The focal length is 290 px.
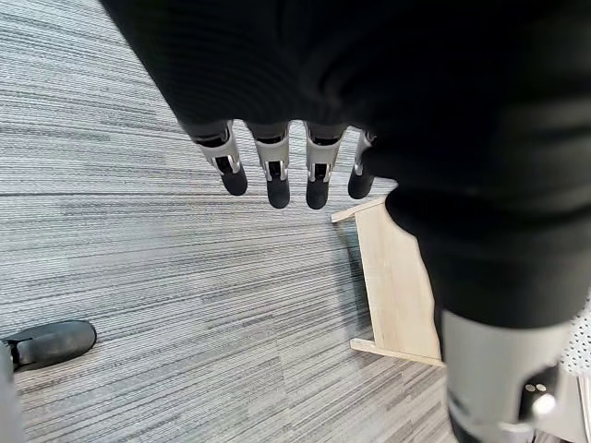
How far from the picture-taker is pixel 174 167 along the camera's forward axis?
0.56m

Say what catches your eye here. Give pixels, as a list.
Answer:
- stand [398,287]

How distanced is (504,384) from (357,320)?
76.9 centimetres

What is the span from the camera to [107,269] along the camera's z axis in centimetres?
49.7

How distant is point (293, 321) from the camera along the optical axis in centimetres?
68.0

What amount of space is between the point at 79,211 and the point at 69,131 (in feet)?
0.46

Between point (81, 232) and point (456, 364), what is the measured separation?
577 millimetres

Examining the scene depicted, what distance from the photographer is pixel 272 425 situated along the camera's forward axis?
641 mm

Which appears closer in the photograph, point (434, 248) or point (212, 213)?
point (434, 248)

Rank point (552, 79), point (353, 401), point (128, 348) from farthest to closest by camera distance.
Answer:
1. point (353, 401)
2. point (128, 348)
3. point (552, 79)

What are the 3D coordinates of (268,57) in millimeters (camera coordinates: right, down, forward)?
(-7, -38, 61)

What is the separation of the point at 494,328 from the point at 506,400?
2.2 cm

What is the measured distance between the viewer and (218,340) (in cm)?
58.7

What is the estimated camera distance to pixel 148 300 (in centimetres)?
52.4

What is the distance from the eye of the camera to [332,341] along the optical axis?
740 mm

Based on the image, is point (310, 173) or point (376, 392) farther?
point (376, 392)

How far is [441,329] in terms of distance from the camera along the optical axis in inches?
2.97

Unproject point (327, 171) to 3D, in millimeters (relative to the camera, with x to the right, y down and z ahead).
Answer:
(14, -37, 159)
